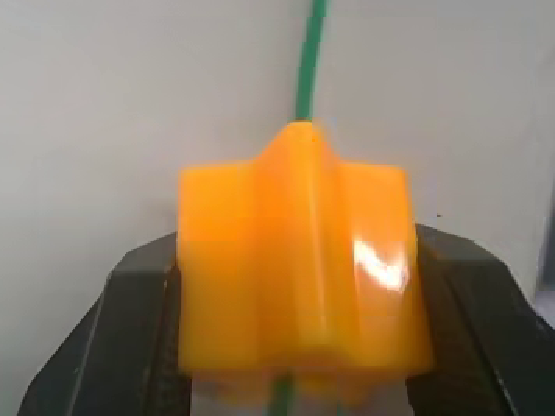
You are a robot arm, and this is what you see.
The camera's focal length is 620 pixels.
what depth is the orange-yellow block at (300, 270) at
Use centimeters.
about 7.5 centimeters

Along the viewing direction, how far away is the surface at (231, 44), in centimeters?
about 12.1 centimeters

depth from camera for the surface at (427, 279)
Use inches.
about 3.2 inches

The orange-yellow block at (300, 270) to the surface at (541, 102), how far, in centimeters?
about 7.0 centimeters

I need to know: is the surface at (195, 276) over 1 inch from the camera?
yes

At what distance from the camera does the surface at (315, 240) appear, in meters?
about 0.077 meters

